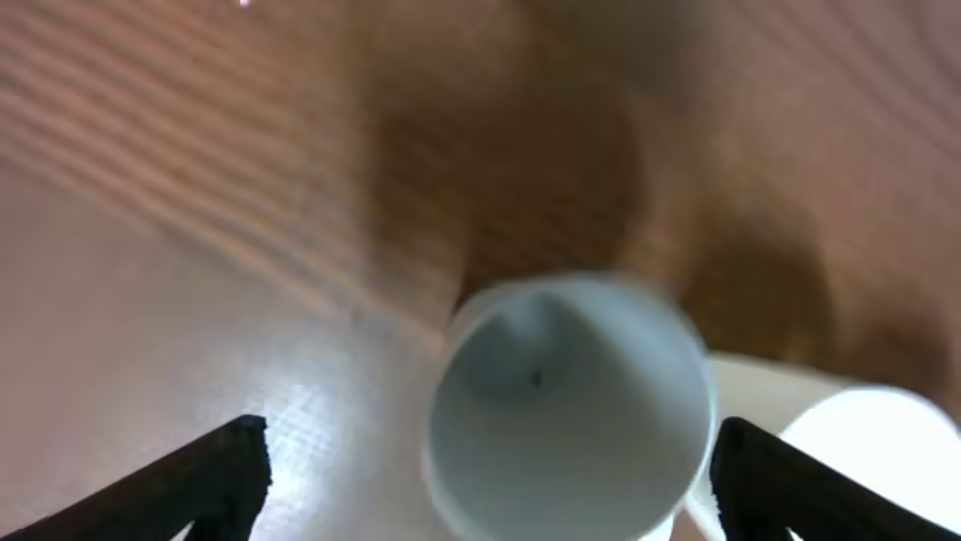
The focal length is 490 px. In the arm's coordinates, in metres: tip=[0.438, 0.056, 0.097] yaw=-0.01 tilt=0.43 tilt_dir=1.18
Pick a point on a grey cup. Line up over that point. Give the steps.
Grey cup: pixel (568, 406)
Going straight down, the gripper lands at: (436, 337)
Offset right in the picture ≈ 0.051 m
Offset up in the picture ≈ -0.025 m
Picture right, in the arm's axes = (cos(yaw), sin(yaw)) = (cos(-0.01), sin(-0.01)) = (1.000, -0.010)
Picture up, in the arm's axes = (-sin(yaw), cos(yaw)) = (0.010, 1.000)
Move = offset right × picture right + offset up × picture up = 0.051 × (1.000, -0.010) + (-0.025) × (0.010, 1.000) = (0.051, -0.026) m
Goal = tip + move = (0.438, 0.056) + (0.051, -0.026) = (0.489, 0.030) m
Distance to move = √(0.051² + (-0.026)²) = 0.057 m
Lined up to begin with (within 0.02 m)? 0.057 ≥ 0.02, so no
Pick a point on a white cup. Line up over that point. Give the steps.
White cup: pixel (864, 451)
Going straight down, the gripper lands at: (436, 337)
Offset right in the picture ≈ 0.122 m
Offset up in the picture ≈ -0.022 m
Picture right, in the arm's axes = (cos(yaw), sin(yaw)) = (cos(-0.01), sin(-0.01)) = (1.000, -0.010)
Picture up, in the arm's axes = (-sin(yaw), cos(yaw)) = (0.010, 1.000)
Move = offset right × picture right + offset up × picture up = 0.122 × (1.000, -0.010) + (-0.022) × (0.010, 1.000) = (0.122, -0.023) m
Goal = tip + move = (0.438, 0.056) + (0.122, -0.023) = (0.560, 0.033) m
Distance to move = √(0.122² + (-0.023)²) = 0.124 m
Lined up to begin with (within 0.02 m)? 0.124 ≥ 0.02, so no
